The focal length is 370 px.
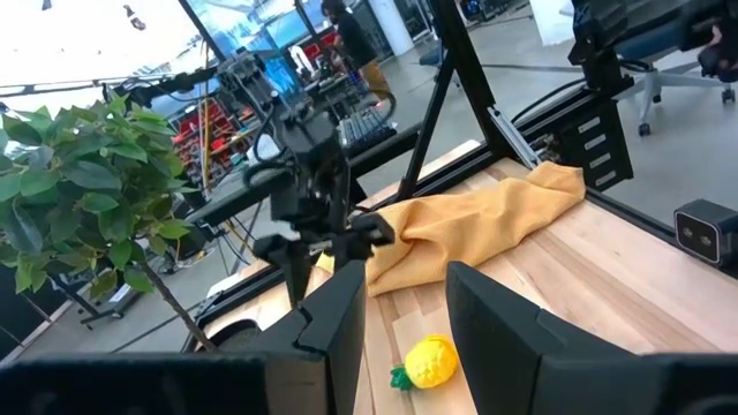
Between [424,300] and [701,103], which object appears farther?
[701,103]

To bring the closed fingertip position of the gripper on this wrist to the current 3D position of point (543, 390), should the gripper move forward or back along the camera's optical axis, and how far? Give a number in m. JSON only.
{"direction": "back", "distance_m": 0.053}

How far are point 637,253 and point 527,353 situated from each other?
1.757 feet

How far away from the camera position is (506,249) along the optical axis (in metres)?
0.605

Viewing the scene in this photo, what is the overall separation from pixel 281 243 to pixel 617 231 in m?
0.471

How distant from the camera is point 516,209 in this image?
0.613 m

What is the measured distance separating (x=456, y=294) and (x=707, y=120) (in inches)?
110.40

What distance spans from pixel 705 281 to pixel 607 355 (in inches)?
19.53

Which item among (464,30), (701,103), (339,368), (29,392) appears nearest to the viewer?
(29,392)

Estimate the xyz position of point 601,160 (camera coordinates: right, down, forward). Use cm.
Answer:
(51.7, -11.4, 83.6)

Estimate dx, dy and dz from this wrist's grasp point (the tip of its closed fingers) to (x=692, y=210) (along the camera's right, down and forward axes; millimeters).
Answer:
(348, -20, 304)

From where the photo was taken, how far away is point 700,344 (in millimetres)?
367

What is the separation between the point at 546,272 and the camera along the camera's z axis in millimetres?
534

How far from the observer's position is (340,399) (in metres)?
0.069

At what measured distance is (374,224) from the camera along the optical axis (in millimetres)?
474

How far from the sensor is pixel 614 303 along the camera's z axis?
0.445 metres

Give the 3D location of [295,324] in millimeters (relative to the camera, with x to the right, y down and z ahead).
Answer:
(-14, 20, 68)

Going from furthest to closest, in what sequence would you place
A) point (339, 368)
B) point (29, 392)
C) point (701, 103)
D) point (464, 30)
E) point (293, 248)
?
point (701, 103), point (464, 30), point (293, 248), point (339, 368), point (29, 392)

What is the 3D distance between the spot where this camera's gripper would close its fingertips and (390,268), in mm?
520

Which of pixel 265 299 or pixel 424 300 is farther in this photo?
pixel 265 299

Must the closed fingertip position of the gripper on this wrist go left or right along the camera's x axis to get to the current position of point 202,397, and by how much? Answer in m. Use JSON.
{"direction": "left", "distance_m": 0.027}

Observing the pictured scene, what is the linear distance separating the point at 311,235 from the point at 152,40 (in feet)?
13.189

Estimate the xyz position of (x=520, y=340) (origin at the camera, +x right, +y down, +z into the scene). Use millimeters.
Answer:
(25, 22, 63)

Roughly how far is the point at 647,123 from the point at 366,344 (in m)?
2.595

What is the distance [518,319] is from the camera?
69 mm

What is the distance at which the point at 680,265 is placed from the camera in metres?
0.445
